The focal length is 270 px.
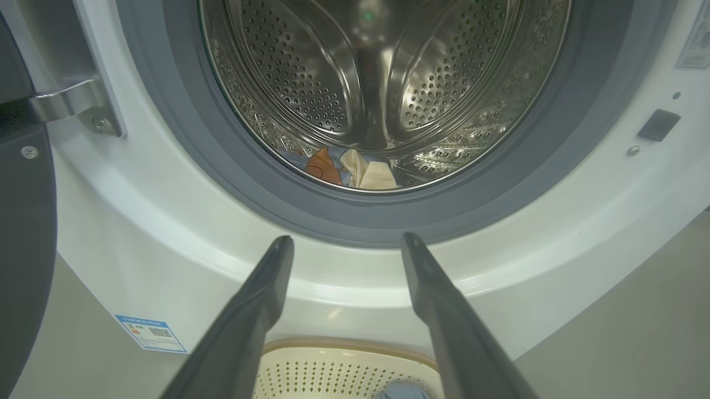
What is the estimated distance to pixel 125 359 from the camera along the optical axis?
0.394 metres

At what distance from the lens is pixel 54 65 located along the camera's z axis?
136mm

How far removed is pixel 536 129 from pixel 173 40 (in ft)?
0.853

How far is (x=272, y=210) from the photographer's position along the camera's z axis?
0.234 meters

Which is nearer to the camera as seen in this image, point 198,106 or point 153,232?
point 198,106

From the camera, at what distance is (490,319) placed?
1.085ft

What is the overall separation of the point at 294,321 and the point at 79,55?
1.008 ft

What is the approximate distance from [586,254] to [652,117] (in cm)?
13.3

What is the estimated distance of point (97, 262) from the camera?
0.253m

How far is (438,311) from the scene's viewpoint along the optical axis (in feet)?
0.258

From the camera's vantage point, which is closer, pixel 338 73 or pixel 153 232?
pixel 153 232

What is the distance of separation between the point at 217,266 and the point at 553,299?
1.196 ft

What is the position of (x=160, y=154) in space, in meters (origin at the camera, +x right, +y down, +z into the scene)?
(-0.138, -0.027, 0.194)

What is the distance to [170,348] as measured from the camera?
387 mm

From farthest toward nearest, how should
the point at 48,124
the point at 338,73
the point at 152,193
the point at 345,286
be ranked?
1. the point at 338,73
2. the point at 345,286
3. the point at 152,193
4. the point at 48,124

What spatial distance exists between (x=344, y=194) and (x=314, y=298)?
119 mm

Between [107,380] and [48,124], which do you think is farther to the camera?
[107,380]

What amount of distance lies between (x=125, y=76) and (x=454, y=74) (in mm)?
446

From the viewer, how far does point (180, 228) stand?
0.238 meters

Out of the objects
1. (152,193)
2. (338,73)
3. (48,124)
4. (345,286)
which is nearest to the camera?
(48,124)

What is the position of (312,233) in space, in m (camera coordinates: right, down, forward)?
(-0.038, 0.038, 0.251)

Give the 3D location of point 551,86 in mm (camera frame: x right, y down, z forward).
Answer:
(150, -80, 204)

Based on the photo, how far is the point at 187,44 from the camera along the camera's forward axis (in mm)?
166
